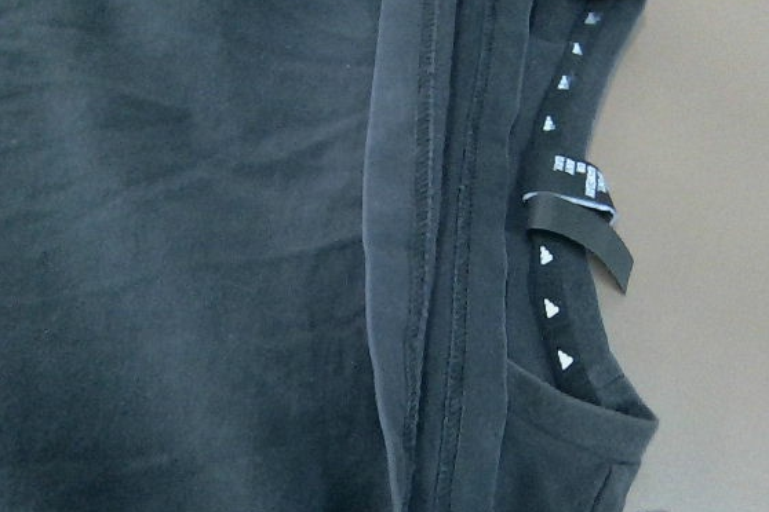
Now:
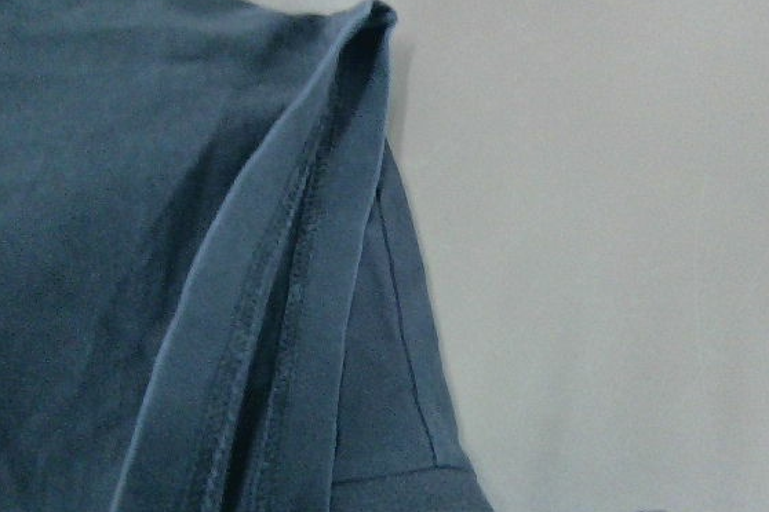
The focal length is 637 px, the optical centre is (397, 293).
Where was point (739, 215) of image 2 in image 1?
out of view
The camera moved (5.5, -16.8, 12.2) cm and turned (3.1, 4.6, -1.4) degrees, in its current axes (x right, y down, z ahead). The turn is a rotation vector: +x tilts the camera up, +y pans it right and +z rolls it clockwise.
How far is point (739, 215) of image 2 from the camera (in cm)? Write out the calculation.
Match in image 1: out of view, so can't triangulate
Depth ≈ 29.4 cm
